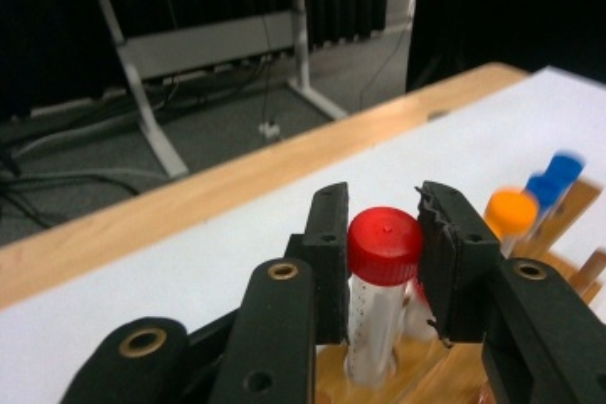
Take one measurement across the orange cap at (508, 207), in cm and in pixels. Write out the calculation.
Physical span ~ 2.3 cm
Opposite edges: (498, 191), (526, 235)
Span in the image = sqrt((526 - 498)**2 + (235 - 191)**2) = 52 px
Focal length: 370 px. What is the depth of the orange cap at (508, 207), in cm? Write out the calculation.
Depth = focal length * physical span / span in the image = 370 * 2.3 / 52 = 16.4 cm
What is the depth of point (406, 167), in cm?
39.5
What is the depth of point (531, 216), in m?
0.161
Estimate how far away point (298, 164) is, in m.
0.428
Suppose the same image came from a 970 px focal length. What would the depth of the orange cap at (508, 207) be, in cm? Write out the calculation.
Depth = focal length * physical span / span in the image = 970 * 2.3 / 52 = 42.9 cm
